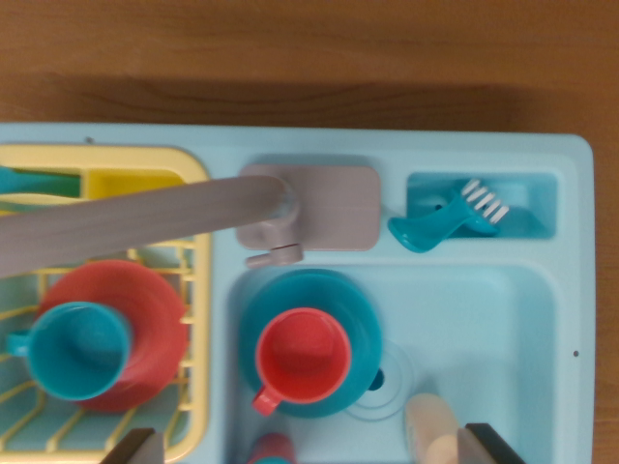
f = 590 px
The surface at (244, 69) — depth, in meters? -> 0.449
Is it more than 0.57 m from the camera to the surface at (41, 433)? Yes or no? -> no
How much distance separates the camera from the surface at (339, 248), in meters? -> 0.337
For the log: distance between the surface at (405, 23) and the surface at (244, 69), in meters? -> 0.127
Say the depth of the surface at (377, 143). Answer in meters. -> 0.349
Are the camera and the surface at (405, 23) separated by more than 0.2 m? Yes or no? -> yes
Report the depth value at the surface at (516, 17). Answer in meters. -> 0.454
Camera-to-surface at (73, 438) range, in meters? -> 0.347
